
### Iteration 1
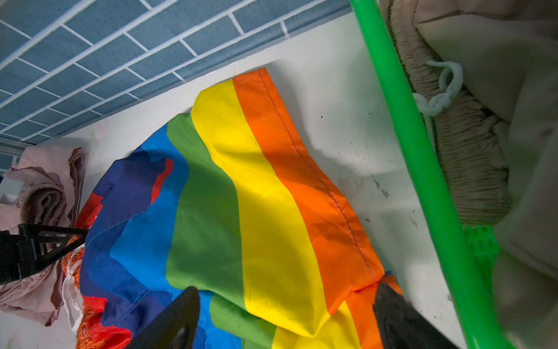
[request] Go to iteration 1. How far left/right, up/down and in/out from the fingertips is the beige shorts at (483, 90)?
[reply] 16.6 cm right, 7.7 cm up, 11.0 cm forward

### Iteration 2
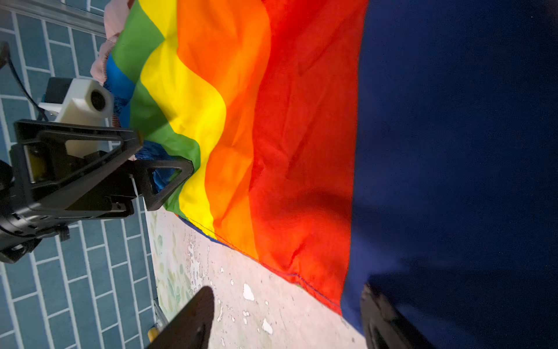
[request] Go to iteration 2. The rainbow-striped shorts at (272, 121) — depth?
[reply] about 12.9 cm
